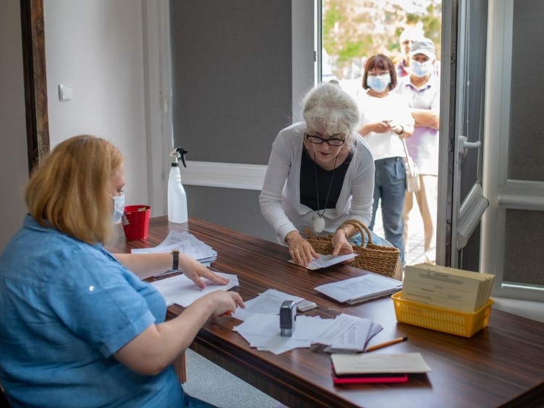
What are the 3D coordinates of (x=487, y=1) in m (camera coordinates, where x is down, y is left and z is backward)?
(-0.88, -0.94, -2.92)

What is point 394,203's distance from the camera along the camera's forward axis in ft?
13.5

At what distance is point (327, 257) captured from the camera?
2269 mm

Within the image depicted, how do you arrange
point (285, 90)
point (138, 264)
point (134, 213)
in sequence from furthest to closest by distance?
1. point (285, 90)
2. point (134, 213)
3. point (138, 264)

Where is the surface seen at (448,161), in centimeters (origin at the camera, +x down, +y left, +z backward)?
(-14, -60, -230)

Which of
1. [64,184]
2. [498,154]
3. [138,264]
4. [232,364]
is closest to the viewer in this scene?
[64,184]

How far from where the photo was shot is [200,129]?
393 cm

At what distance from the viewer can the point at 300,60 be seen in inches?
139

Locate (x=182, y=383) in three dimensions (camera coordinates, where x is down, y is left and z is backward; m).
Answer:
(0.78, 0.39, -2.92)

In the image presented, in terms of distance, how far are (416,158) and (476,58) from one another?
183 centimetres

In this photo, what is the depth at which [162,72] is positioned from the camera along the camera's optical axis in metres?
3.90

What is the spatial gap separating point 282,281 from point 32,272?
0.87 meters

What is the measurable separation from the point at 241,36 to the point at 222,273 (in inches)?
76.1

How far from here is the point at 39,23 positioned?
305 cm

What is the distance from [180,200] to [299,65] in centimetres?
118

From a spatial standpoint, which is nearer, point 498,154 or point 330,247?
point 330,247

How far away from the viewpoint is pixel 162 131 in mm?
3967

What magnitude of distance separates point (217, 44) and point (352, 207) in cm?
155

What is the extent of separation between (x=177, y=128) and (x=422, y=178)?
1.69 m

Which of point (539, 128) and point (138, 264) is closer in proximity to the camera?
point (138, 264)

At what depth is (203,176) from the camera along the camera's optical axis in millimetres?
3962

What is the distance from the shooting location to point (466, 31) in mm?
2385

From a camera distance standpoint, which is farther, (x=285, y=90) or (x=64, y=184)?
(x=285, y=90)
